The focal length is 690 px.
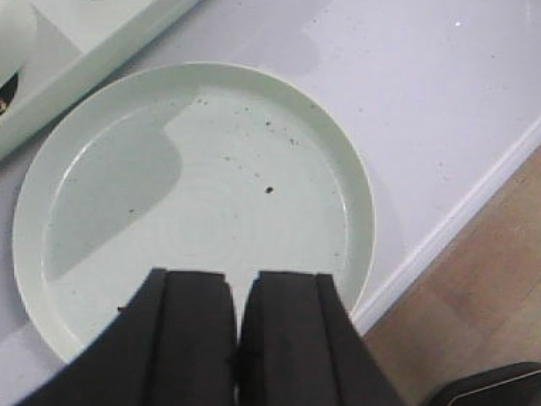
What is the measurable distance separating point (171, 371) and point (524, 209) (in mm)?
1252

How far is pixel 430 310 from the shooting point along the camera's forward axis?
1188 millimetres

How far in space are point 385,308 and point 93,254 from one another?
0.504ft

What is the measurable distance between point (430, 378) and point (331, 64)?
84.9cm

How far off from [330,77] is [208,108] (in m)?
0.07

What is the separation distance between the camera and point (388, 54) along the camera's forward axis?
0.41m

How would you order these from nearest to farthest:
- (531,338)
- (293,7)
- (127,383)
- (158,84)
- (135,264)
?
1. (127,383)
2. (135,264)
3. (158,84)
4. (293,7)
5. (531,338)

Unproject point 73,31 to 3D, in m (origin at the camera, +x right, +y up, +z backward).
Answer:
(-0.100, 0.087, -0.347)

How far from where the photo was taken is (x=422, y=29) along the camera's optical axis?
418 millimetres

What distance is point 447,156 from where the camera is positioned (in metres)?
0.39

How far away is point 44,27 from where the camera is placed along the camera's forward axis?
348 millimetres

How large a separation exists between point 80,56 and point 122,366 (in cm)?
28.7

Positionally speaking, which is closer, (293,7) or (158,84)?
(158,84)

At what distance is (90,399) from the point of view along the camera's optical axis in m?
0.08

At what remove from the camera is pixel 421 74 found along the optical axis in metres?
0.41

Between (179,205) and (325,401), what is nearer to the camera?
(325,401)

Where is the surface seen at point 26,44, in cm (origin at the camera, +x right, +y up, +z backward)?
(-11.0, 7.1, -30.7)

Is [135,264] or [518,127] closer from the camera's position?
[135,264]

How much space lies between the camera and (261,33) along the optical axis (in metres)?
0.42

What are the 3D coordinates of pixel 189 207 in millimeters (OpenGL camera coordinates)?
(-43, -3, -372)

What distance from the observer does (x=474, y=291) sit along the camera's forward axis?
47.25 inches

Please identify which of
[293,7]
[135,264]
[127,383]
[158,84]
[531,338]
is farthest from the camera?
[531,338]

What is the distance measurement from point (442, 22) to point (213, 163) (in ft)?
0.54
